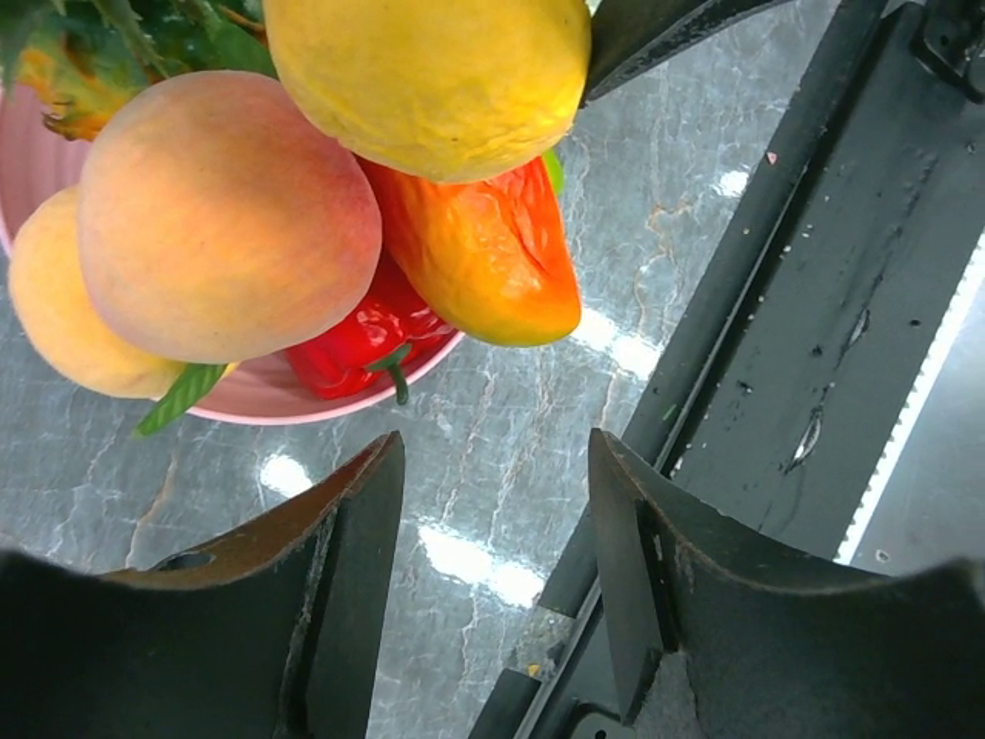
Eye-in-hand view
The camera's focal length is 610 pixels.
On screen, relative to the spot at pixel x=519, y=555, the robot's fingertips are higher.
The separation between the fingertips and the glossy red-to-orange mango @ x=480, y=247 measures 6.0cm.
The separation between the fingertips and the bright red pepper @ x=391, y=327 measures 7.9cm.
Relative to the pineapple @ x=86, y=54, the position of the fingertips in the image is lower.
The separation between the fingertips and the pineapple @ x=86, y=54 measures 15.0cm.
